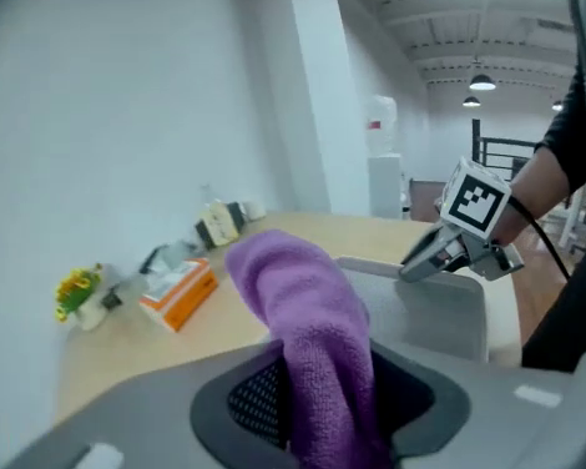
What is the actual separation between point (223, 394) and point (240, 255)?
0.279ft

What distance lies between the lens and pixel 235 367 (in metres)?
0.068

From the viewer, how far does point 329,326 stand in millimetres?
80

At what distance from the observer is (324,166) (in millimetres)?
977

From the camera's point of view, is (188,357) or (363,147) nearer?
(188,357)

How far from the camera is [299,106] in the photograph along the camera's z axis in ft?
2.945

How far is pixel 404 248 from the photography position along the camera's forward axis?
1.200 ft

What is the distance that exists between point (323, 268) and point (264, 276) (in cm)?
3.6

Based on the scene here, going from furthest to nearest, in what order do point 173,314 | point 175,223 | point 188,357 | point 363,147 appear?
point 363,147, point 175,223, point 173,314, point 188,357

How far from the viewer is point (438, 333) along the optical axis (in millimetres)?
167

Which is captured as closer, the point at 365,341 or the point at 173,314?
the point at 365,341

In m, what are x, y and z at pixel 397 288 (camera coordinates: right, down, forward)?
(0.162, 0.085, 0.256)

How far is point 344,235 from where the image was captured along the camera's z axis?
19.55 inches

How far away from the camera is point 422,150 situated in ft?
11.190

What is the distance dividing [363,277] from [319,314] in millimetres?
247

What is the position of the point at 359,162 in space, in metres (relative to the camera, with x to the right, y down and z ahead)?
(0.473, -0.537, 1.278)

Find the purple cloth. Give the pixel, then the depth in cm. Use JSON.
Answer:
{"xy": [317, 358], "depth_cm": 7.7}

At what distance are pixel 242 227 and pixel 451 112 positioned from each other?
514.5 centimetres
